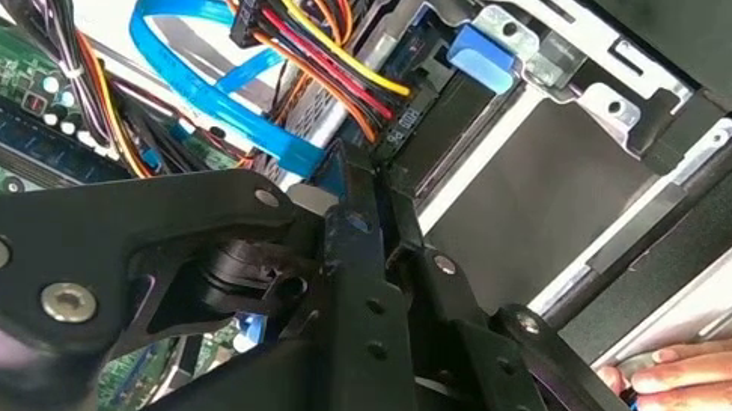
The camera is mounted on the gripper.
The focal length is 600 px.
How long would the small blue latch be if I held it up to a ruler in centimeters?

1.7 cm.

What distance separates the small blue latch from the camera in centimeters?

14.3 cm.

